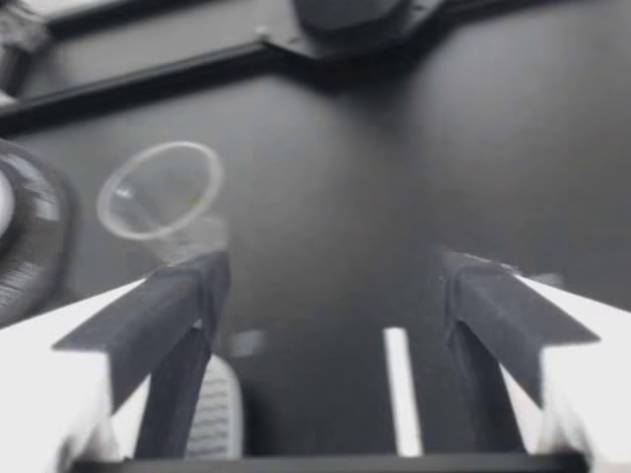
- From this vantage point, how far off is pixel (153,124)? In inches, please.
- Estimated at 23.7 in.
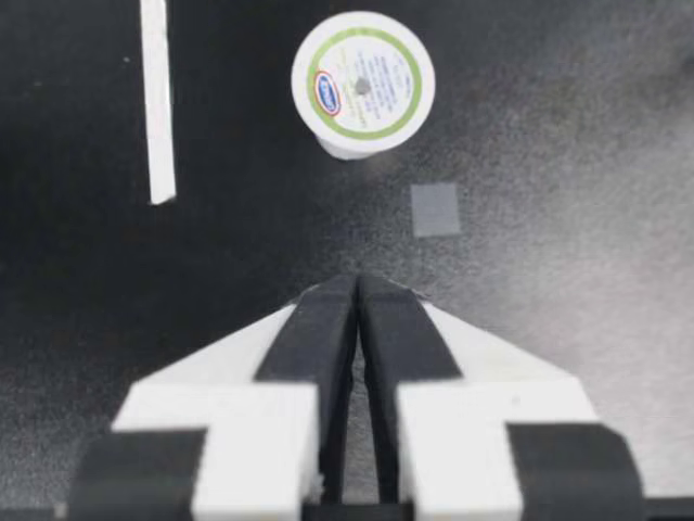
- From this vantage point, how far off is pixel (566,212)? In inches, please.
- Estimated at 11.1 in.
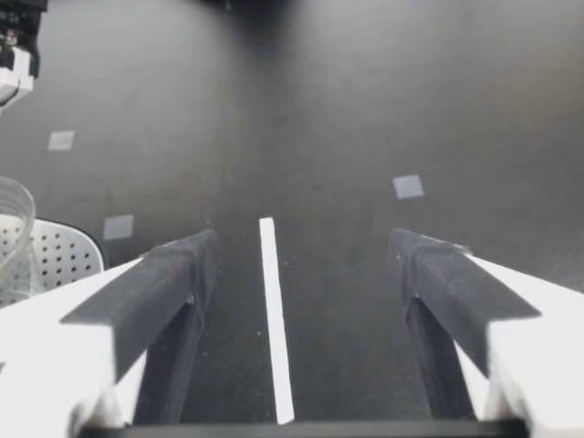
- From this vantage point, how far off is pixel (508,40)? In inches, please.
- Estimated at 19.1 in.
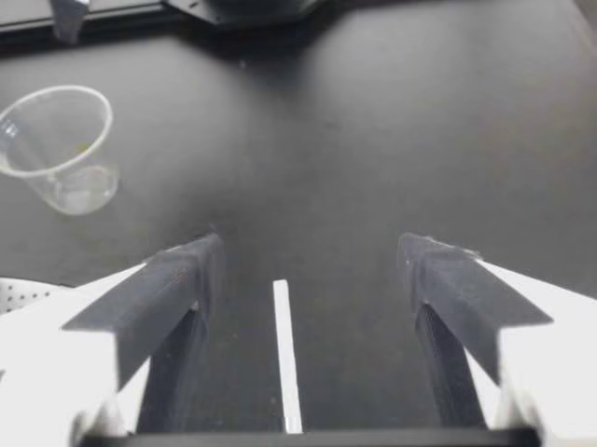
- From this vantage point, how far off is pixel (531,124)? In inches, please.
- Estimated at 19.1 in.
